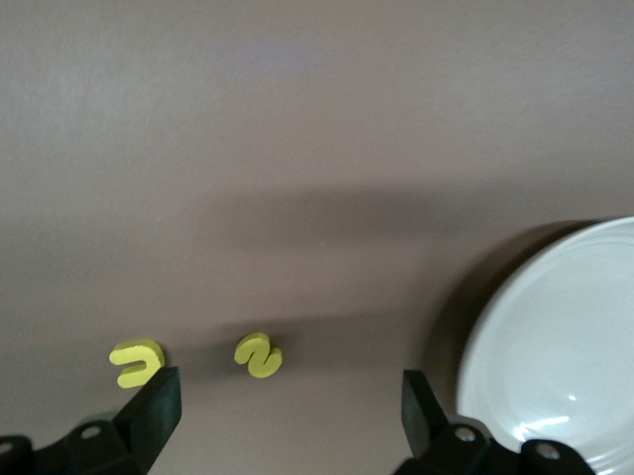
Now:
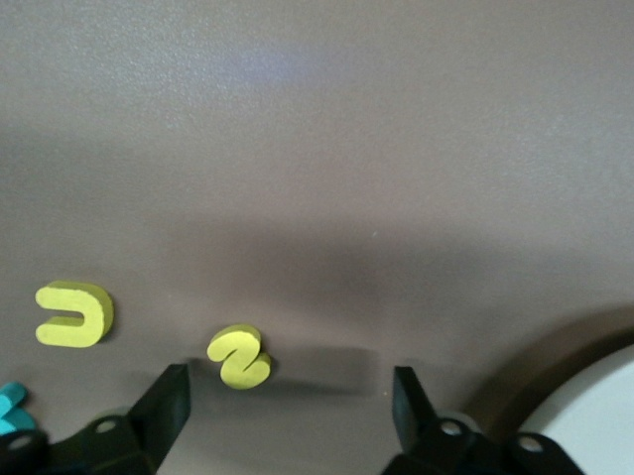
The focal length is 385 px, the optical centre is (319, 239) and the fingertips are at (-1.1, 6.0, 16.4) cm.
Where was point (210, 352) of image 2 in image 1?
[237, 359]
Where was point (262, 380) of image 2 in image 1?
[278, 366]
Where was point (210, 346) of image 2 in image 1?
[236, 355]
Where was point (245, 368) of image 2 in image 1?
[264, 362]
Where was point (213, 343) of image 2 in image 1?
[237, 352]
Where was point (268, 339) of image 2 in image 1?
[275, 337]
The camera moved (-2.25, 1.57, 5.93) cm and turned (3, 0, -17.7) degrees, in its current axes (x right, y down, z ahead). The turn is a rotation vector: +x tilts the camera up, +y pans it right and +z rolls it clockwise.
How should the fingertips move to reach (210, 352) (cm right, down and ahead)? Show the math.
In image 1: (237, 359)
Lens distortion: small
Without the rotation = (237, 359) rotated by (-3, 0, 17.7) degrees = (199, 350)
Shift in x = 199 - 210 = -11 px
Pixels from centre = 199 - 319 = -120 px
Depth = (focal length · move right - pixels from centre · move ahead) / shift = (385 · (-2.25) - (-120) · 5.93) / (-11) = (-866.25 - (-711.6)) / (-11) = -154.65 / (-11) = 14.1 cm
Right of the camera = (x - centre x) · depth / focal length = (210 - 319) · 14.1 / 385 = -4.0 cm
Down from the camera = (y - centre y) · depth / focal length = (352 - 239) · 14.1 / 385 = 4.1 cm
From the fingertips = (right, down, depth) - fingertips = (-4.0, 4.1, 14.1) - (-1.1, 6.0, 16.4) = (-2.9, -1.9, -2.3) cm
Between the fingers? no
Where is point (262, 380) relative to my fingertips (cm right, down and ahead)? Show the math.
In image 1: (278, 366)
Lens distortion: small
Without the rotation = (278, 366) rotated by (-3, 0, 17.7) degrees = (237, 369)
Shift in x = 237 - 262 = -25 px
Pixels from centre = 237 - 319 = -82 px
Depth = (focal length · move right - pixels from centre · move ahead) / shift = (385 · (-2.25) - (-82) · 5.93) / (-25) = (-866.25 - (-486.26)) / (-25) = -379.99 / (-25) = 15.2 cm
Right of the camera = (x - centre x) · depth / focal length = (262 - 319) · 15.2 / 385 = -2.3 cm
Down from the camera = (y - centre y) · depth / focal length = (380 - 239) · 15.2 / 385 = 5.6 cm
From the fingertips = (right, down, depth) - fingertips = (-2.3, 5.6, 15.2) - (-1.1, 6.0, 16.4) = (-1.2, -0.4, -1.2) cm
Between the fingers? yes
